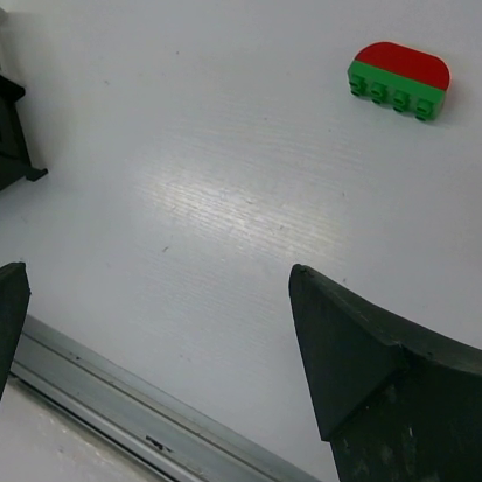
Does reaching the red-and-green brick at column 404, row 78 mean moving the hand left or right? Tell me briefly. -> Right, that's it.
Ignoring left-right and up-down, how far ahead of the fingers along the gripper's axis is the red-and-green brick at column 404, row 78, in metres? Tell me briefly. -> The red-and-green brick at column 404, row 78: 0.183 m.
